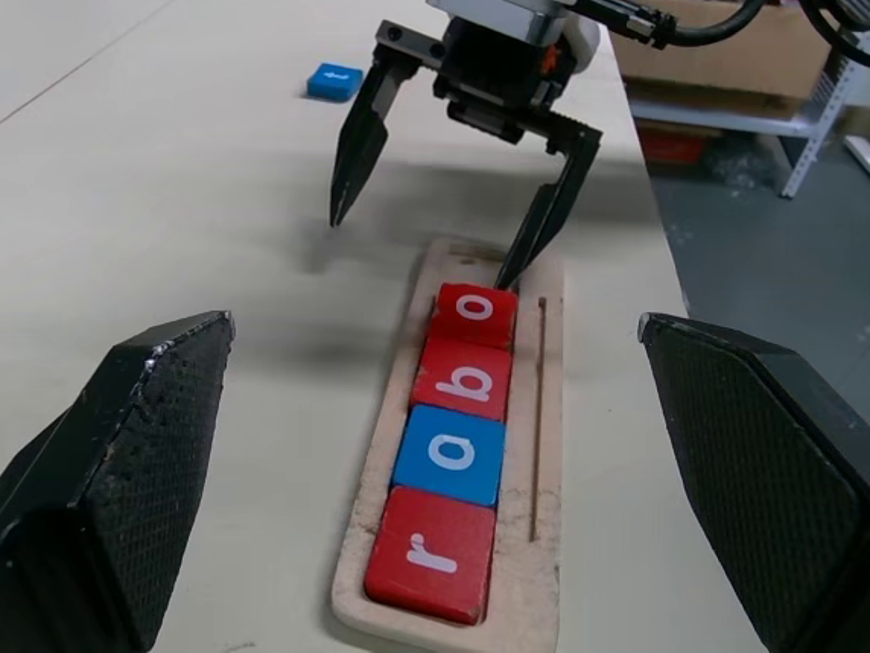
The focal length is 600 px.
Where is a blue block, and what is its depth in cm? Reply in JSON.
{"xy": [452, 451], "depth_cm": 19.1}
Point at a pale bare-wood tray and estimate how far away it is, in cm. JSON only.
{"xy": [520, 623], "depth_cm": 15.9}
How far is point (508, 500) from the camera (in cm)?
18.4
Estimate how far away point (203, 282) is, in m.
0.259
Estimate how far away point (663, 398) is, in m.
0.097
